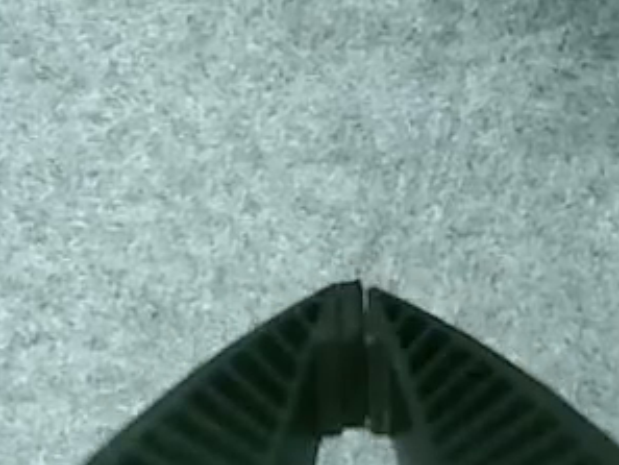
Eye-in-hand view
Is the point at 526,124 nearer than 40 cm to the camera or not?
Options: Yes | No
Yes
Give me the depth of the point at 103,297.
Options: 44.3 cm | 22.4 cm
22.4 cm
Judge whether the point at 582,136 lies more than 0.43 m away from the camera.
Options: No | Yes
No
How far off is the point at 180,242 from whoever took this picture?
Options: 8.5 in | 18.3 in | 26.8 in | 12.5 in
8.5 in
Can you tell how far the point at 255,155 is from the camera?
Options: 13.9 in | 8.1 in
8.1 in
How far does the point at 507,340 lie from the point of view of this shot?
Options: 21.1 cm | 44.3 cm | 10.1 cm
21.1 cm
